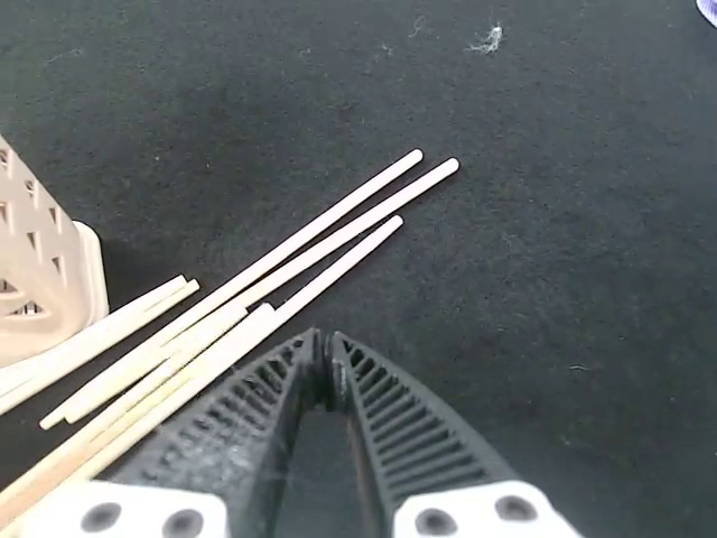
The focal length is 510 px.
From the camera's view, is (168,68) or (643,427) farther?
(168,68)

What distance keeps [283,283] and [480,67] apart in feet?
0.48

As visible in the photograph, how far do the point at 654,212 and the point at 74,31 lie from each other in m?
0.34

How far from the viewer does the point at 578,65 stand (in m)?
0.25

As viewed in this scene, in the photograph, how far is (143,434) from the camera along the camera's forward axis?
18.4 centimetres

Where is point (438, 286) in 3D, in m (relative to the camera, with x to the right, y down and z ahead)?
(0.034, 0.010, 0.201)

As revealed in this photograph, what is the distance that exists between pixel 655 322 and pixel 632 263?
0.02m

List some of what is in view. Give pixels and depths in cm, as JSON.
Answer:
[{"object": "loose chopsticks", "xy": [336, 235], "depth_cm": 21.5}]

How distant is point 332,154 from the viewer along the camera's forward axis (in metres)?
0.24

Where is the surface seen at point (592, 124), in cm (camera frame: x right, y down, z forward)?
(10.7, -6.1, 22.8)

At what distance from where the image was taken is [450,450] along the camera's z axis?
0.305 feet

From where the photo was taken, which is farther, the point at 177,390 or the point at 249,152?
the point at 249,152

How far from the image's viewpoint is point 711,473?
157mm

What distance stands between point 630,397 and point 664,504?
0.109 feet

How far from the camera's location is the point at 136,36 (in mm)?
304

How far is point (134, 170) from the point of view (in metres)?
0.25

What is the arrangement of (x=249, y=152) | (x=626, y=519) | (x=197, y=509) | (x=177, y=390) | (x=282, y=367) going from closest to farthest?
(x=197, y=509), (x=282, y=367), (x=626, y=519), (x=177, y=390), (x=249, y=152)

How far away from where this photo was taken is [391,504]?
0.08m
